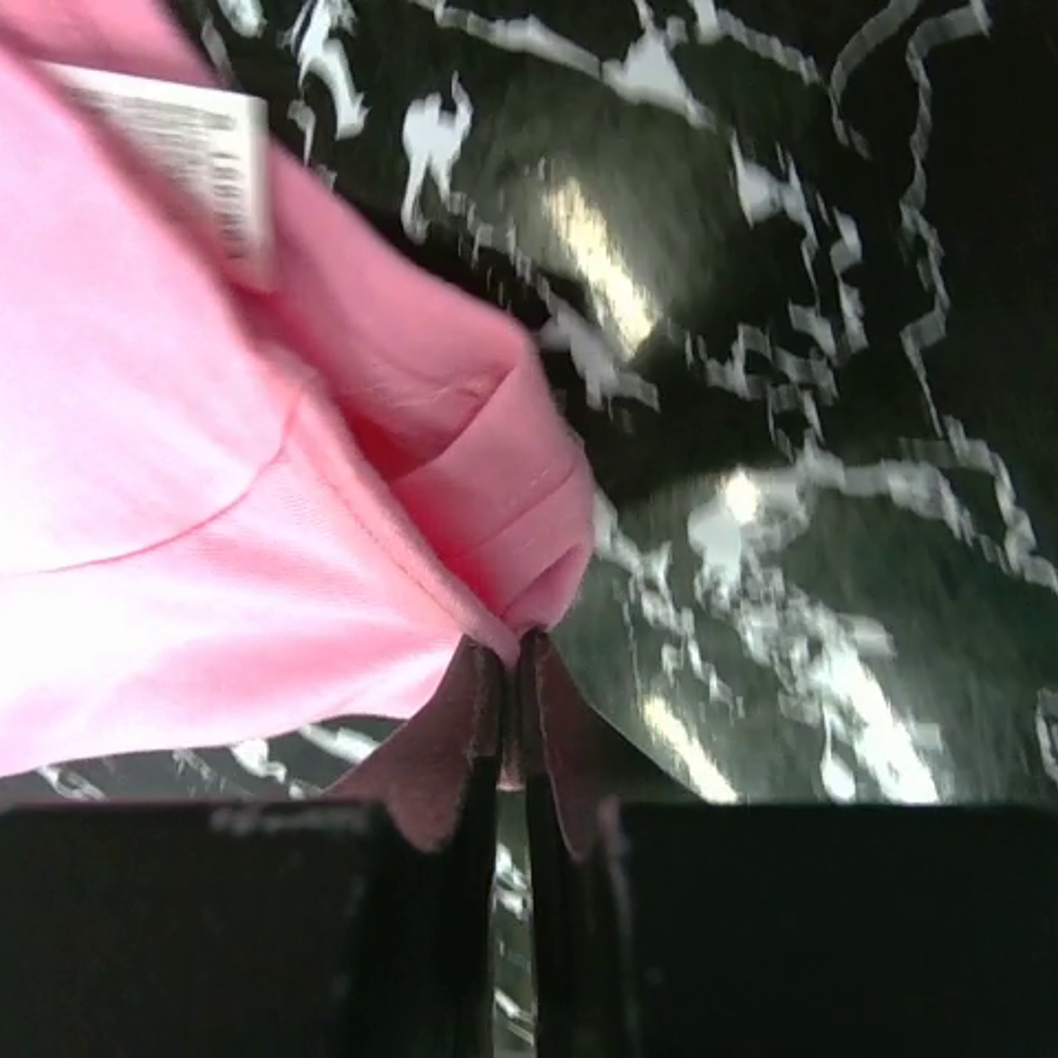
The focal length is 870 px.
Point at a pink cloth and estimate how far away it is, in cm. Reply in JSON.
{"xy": [139, 501], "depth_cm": 17.4}
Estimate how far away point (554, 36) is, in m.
0.114
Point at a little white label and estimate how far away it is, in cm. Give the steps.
Position in the image: (201, 133)
Edge pixels: (159, 168), (237, 93)
Size in the image = sqrt((237 - 159)^2 + (168 - 93)^2) = 108 px
True size: about 1.8 cm
Depth = focal length * true size / size in the image = 870 * 1.8 / 108 = 14.5 cm
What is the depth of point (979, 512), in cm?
13.2
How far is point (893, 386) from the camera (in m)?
0.125
